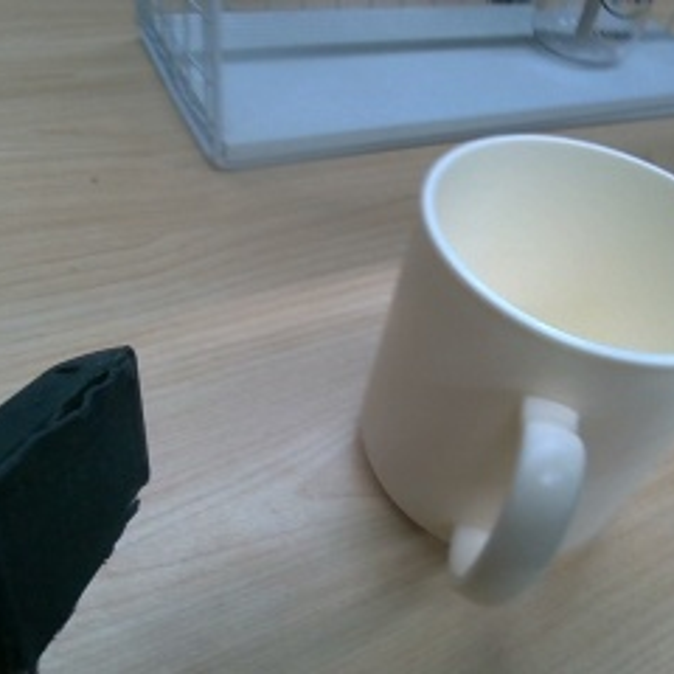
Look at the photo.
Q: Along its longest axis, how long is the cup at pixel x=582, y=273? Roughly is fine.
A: My estimate is 0.12m.
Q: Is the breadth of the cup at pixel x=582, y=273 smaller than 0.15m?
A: Yes
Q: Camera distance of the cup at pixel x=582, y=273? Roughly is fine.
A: The camera is 0.19m from the cup at pixel x=582, y=273.
